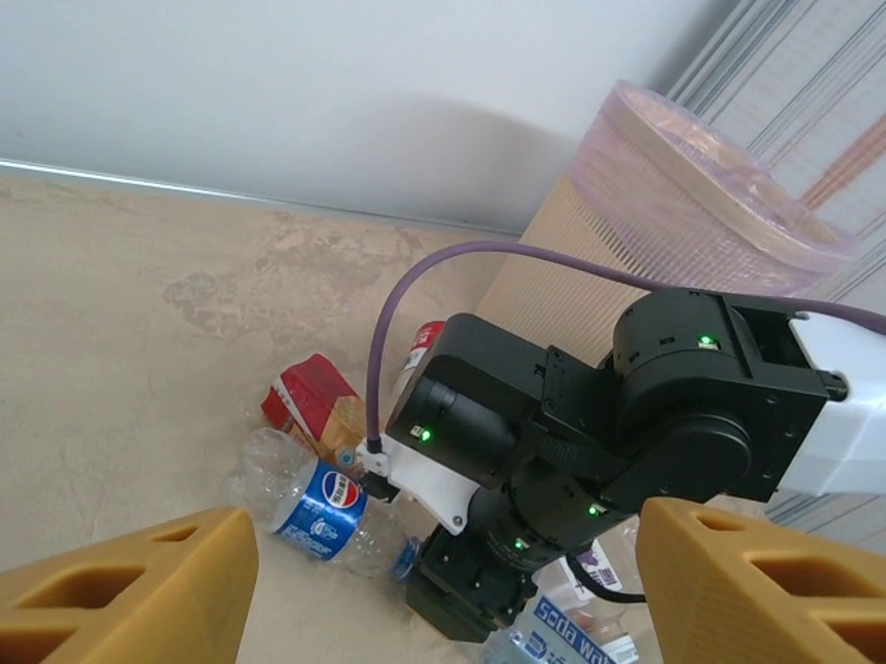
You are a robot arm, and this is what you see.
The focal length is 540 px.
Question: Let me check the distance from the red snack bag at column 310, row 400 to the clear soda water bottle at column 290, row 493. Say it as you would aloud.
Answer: Eight centimetres

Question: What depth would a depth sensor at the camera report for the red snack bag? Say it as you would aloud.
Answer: Forty centimetres

